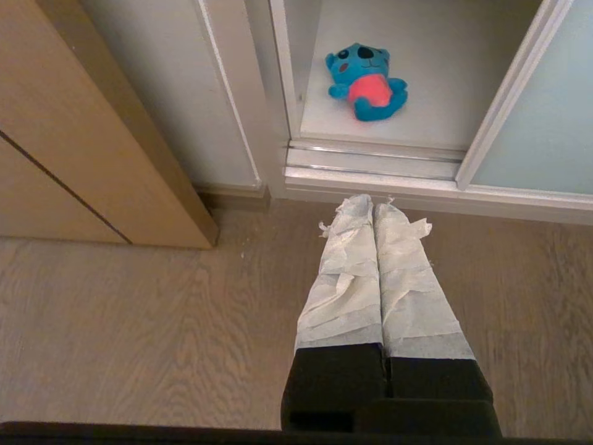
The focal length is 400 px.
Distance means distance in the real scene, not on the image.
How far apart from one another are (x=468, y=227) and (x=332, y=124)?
1.124 feet

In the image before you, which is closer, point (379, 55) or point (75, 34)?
point (75, 34)

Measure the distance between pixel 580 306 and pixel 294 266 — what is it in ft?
1.759

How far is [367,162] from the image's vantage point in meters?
0.775

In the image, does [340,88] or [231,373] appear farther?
[340,88]

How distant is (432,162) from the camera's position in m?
0.762

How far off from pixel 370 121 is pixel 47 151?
547 millimetres

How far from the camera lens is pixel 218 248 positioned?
2.627 feet

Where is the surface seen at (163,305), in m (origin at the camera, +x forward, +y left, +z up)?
(0.760, 0.243, -0.152)

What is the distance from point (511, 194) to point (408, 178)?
0.196 m

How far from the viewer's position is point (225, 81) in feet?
1.794

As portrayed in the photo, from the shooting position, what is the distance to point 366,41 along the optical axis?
0.897 metres

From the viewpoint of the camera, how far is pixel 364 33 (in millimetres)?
907

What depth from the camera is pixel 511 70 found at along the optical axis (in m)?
0.486

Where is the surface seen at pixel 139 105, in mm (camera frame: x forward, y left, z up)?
(479, 179, 134)

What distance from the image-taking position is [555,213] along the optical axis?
745 millimetres

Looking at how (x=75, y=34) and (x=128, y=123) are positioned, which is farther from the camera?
(x=128, y=123)

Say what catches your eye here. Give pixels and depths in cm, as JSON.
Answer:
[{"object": "wood-grain floor", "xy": [89, 345], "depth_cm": 73.9}]
